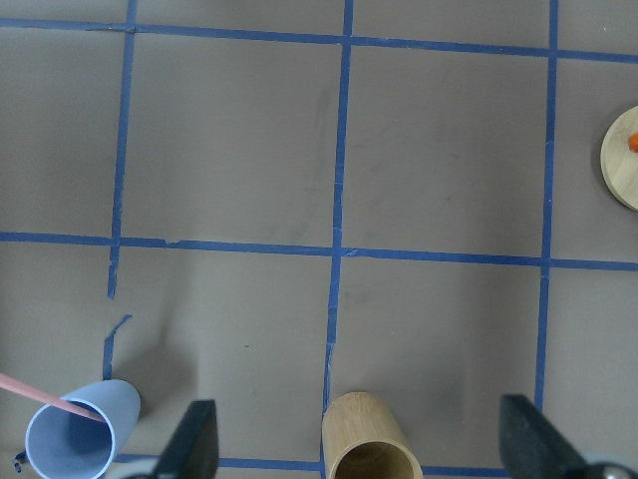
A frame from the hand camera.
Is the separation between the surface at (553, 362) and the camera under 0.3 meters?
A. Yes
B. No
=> B. No
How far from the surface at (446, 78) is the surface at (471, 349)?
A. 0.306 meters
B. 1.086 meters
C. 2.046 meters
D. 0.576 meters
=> A. 0.306 meters
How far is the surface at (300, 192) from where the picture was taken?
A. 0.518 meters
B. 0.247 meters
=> A. 0.518 meters
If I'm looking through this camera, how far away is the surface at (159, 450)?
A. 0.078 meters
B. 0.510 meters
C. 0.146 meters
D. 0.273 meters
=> B. 0.510 meters
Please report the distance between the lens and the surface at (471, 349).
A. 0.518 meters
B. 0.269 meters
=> A. 0.518 meters
